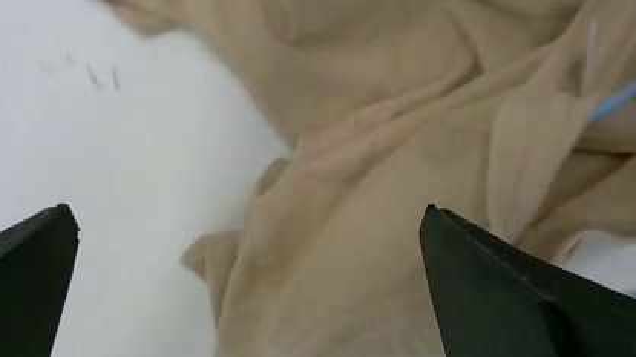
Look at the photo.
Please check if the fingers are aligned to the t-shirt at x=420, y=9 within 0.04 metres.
no

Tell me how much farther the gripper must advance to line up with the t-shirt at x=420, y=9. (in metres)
Roughly 0.167 metres ahead of the tips.

